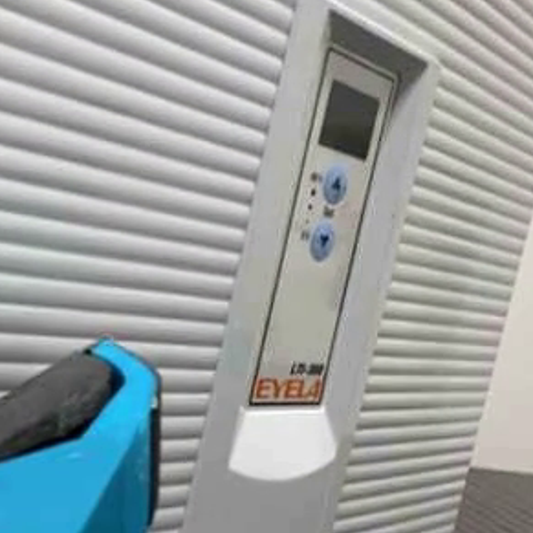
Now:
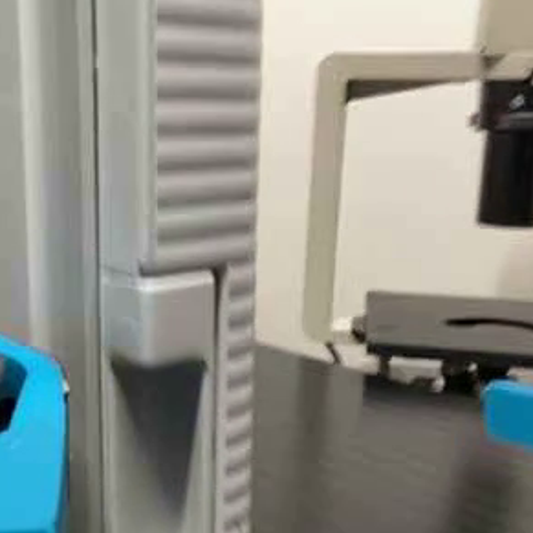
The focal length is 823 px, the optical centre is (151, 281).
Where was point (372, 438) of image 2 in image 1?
out of view
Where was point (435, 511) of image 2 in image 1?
out of view
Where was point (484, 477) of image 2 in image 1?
out of view
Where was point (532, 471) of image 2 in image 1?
out of view
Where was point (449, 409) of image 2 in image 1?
out of view
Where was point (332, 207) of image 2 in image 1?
out of view
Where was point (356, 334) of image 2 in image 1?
out of view
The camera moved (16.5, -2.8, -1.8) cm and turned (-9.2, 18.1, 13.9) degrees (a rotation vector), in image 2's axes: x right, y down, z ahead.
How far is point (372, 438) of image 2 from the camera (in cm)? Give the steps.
In image 1: out of view, so can't triangulate
Estimated depth ≈ 48.7 cm
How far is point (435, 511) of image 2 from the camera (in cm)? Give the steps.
In image 1: out of view, so can't triangulate
Estimated depth ≈ 39.9 cm
